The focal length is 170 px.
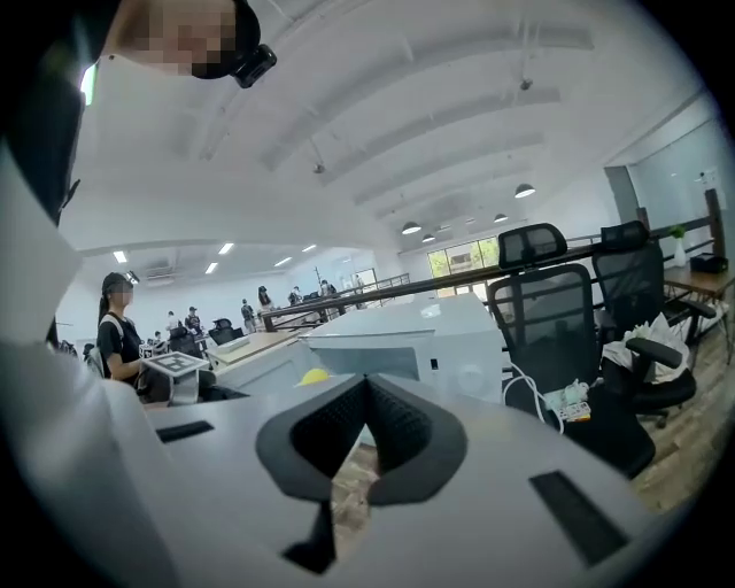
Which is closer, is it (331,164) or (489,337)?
(489,337)

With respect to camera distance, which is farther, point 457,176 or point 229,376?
point 457,176

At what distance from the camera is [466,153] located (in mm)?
3108

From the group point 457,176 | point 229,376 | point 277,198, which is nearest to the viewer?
point 229,376

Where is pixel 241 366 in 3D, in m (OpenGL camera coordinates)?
(-0.253, -0.156, -0.291)

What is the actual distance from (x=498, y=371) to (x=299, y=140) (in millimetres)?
3430

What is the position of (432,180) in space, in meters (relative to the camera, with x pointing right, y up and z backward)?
(1.776, 2.943, -4.071)

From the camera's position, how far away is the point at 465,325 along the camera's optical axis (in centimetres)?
24.7

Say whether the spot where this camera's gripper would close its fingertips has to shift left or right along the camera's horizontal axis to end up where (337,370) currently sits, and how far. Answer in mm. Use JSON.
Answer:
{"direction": "left", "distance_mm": 84}

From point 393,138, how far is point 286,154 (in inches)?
79.96

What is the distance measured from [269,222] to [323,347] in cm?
318.7

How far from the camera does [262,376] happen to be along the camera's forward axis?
324 mm

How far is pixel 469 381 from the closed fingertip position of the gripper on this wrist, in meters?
0.211

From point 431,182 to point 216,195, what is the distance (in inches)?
189.81

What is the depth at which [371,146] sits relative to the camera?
2907 millimetres

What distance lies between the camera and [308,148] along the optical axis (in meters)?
2.370

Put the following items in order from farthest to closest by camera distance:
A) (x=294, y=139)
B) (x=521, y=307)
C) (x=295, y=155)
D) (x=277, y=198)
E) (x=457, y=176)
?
(x=457, y=176) > (x=277, y=198) > (x=295, y=155) > (x=294, y=139) > (x=521, y=307)

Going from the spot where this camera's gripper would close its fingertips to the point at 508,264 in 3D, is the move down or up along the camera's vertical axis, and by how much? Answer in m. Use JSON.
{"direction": "up", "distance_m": 0.166}

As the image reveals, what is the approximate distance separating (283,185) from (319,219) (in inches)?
43.52

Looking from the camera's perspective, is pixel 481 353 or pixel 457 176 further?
pixel 457 176

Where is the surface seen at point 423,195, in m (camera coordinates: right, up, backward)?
(1.700, 2.826, -4.704)

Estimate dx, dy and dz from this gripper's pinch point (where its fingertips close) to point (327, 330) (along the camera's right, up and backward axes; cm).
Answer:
(-9.2, -5.0, -32.6)

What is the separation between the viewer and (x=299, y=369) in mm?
402

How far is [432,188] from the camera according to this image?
443.0 centimetres

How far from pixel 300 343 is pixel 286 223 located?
10.899 ft

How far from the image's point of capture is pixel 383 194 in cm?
447.4

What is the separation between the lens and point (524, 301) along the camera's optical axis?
1.951 ft
